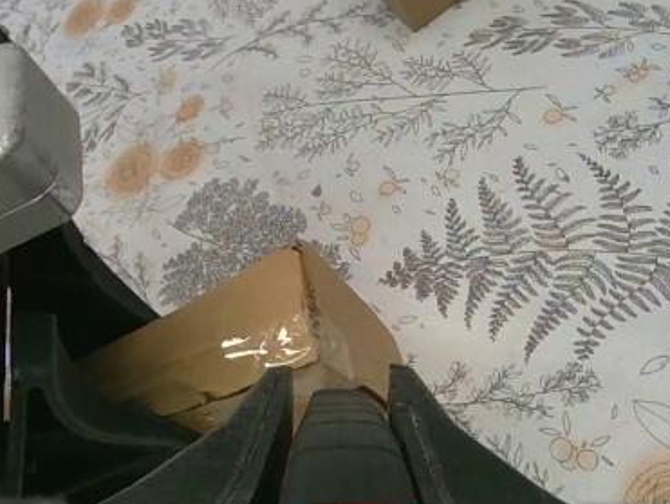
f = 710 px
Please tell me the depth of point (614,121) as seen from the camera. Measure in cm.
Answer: 32.8
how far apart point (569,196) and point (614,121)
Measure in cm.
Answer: 4.2
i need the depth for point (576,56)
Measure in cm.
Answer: 35.3
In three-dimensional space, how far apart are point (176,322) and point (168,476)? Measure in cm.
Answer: 17.8
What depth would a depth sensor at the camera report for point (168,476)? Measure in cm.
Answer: 8.7
